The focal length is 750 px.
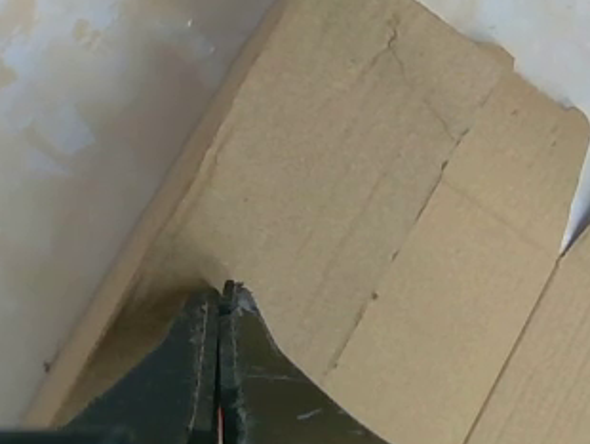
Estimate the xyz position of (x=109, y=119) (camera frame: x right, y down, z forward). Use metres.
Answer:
(-0.058, -0.032, 0.226)

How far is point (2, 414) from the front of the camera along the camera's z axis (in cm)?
22.0

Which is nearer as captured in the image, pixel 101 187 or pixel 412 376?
pixel 101 187

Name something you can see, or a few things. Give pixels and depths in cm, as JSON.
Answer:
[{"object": "paper box", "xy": [396, 210], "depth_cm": 16.3}]

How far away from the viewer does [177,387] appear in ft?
0.302

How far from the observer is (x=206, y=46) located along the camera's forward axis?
9.28 inches

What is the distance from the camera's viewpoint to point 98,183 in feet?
0.742

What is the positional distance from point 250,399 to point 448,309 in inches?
7.44

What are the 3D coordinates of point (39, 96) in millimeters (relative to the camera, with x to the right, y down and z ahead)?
(-78, -38, 219)

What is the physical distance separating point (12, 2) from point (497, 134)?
6.67 inches

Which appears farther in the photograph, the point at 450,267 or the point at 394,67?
the point at 450,267

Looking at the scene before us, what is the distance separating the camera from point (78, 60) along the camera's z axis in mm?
222

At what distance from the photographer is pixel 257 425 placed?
80 millimetres

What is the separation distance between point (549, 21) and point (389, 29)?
0.472 feet

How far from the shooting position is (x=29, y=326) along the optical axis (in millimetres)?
221

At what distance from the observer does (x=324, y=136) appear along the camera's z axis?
157 millimetres

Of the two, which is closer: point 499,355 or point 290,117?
point 290,117

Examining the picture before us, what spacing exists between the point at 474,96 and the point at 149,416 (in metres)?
0.111
